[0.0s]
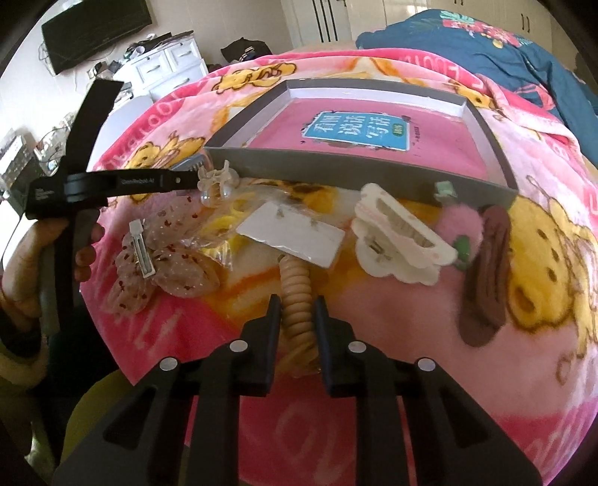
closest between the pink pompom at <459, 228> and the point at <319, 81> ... the pink pompom at <459, 228>
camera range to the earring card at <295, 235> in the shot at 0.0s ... 15 centimetres
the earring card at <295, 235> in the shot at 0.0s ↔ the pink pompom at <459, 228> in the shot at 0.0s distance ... 10 centimetres
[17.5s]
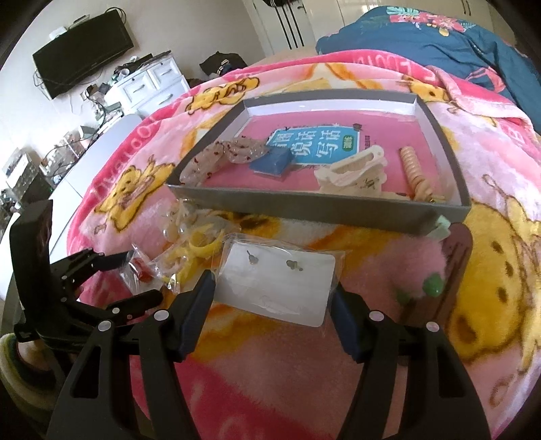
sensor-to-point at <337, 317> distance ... 9 centimetres
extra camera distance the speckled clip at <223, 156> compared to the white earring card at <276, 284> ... 10 centimetres
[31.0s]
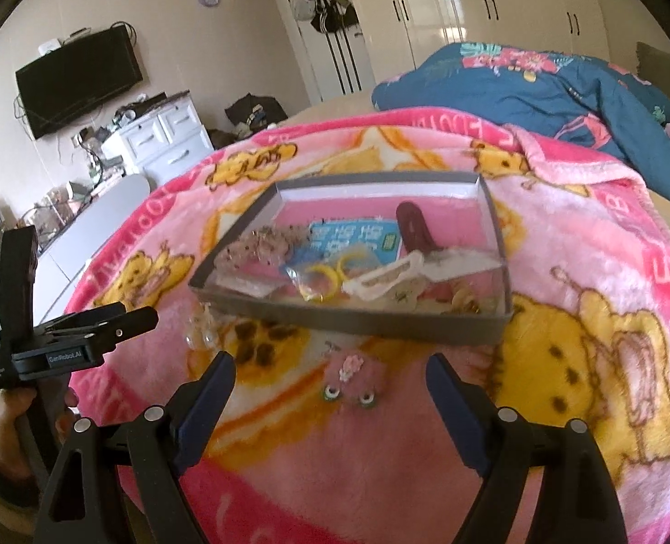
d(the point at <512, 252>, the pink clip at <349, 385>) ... 21 centimetres
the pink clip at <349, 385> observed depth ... 17 centimetres
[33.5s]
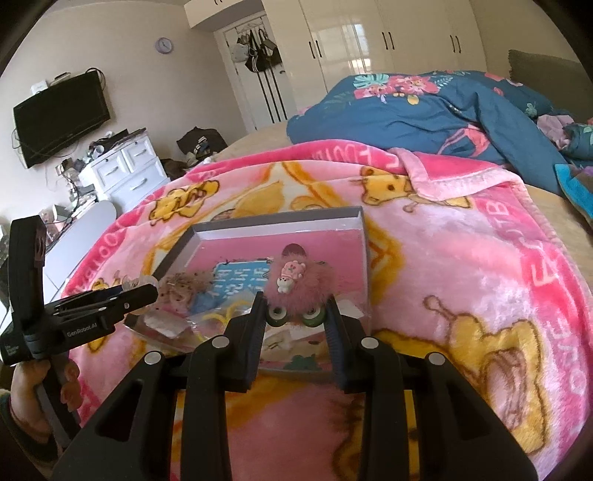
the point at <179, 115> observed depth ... 190 centimetres
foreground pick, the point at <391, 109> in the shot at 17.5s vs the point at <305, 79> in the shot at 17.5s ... the point at <391, 109> in the shot at 17.5s
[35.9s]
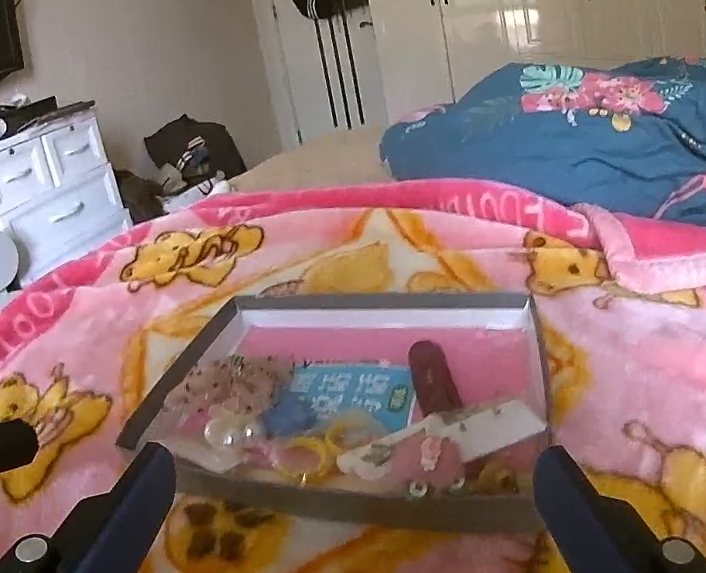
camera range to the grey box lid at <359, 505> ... 26 centimetres
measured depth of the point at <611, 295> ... 43 centimetres
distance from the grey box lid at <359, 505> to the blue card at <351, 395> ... 12 centimetres
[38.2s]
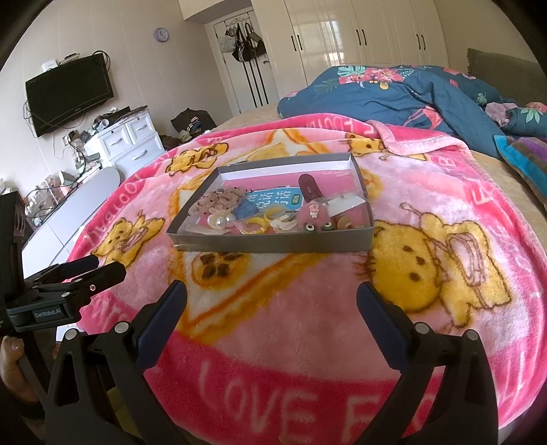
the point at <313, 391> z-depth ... 13 centimetres
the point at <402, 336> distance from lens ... 6 centimetres
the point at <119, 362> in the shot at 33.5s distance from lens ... 22 centimetres
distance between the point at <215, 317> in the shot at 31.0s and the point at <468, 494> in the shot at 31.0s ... 26 centimetres
